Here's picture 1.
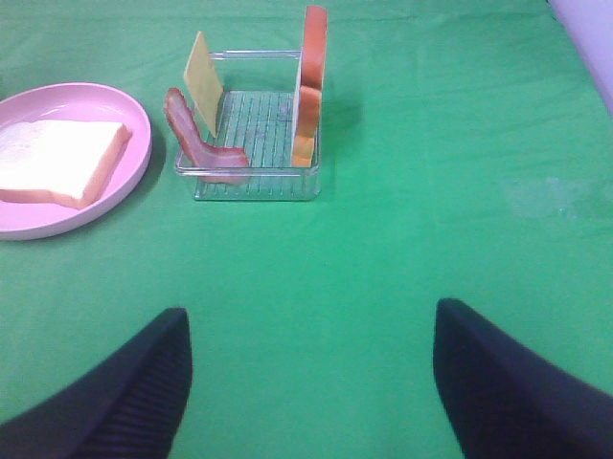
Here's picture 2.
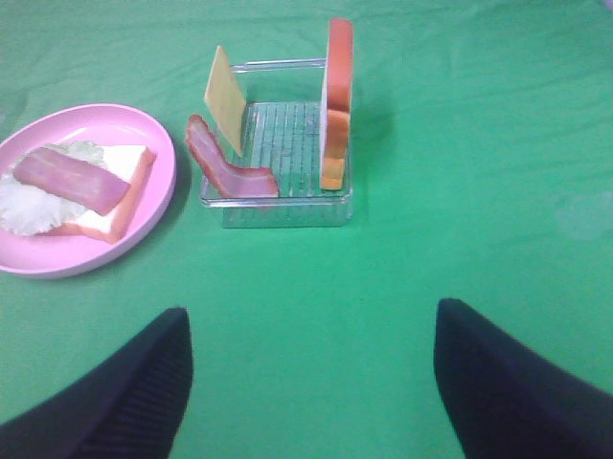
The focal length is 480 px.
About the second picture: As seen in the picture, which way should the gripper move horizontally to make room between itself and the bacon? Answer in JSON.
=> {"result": "right"}
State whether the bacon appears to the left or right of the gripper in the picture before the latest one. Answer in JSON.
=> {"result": "left"}
